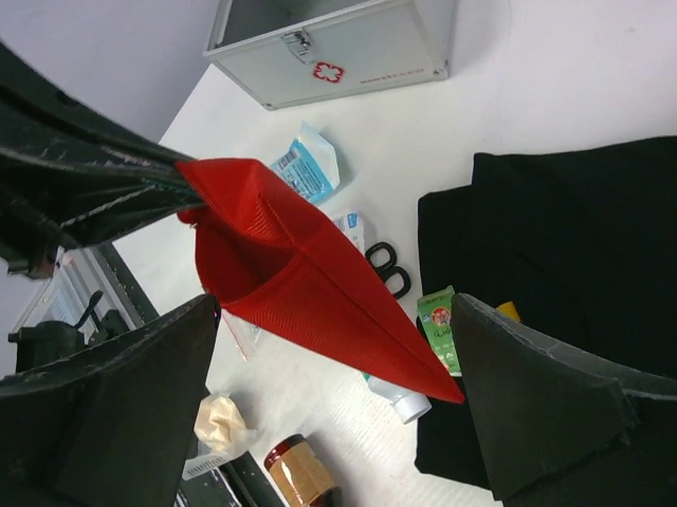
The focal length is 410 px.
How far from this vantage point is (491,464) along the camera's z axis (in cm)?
11.1

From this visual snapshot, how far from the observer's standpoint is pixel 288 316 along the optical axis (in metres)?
0.166

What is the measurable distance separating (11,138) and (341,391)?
33.3cm

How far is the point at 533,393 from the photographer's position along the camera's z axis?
87 millimetres

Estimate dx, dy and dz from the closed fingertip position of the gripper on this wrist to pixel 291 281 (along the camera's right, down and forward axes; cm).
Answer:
(-1.6, -0.7, 0.9)

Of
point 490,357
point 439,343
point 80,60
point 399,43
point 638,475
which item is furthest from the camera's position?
point 80,60

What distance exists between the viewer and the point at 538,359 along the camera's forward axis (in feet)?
0.283

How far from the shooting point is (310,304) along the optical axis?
0.163 m

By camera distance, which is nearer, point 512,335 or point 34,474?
point 34,474

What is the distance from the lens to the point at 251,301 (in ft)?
0.543

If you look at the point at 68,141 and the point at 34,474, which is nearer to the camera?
the point at 34,474

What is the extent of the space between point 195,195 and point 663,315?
0.305 m

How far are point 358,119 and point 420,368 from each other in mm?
372

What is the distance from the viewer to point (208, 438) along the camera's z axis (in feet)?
1.441

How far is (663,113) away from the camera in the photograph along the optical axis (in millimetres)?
328

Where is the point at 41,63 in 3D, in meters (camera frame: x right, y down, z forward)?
(-0.409, -0.264, 0.564)

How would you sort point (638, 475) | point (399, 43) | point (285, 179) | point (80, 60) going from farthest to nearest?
point (80, 60) > point (285, 179) > point (399, 43) > point (638, 475)

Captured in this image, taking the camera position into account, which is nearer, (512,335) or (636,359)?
(512,335)

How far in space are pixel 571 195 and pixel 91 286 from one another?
686 millimetres

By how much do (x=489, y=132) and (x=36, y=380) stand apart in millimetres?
407

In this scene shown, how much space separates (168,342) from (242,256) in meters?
0.120

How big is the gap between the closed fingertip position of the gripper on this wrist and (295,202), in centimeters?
4.6

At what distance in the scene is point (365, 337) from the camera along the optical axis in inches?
6.62

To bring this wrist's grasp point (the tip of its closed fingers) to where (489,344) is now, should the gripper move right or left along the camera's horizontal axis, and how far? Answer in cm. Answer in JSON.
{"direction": "right", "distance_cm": 4.3}

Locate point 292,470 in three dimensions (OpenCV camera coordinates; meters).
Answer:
(-0.041, 0.192, 0.365)

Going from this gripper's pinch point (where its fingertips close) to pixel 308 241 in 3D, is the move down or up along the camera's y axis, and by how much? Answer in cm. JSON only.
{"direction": "up", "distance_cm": 2.2}

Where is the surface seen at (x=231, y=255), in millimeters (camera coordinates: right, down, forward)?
(-58, 0, 223)
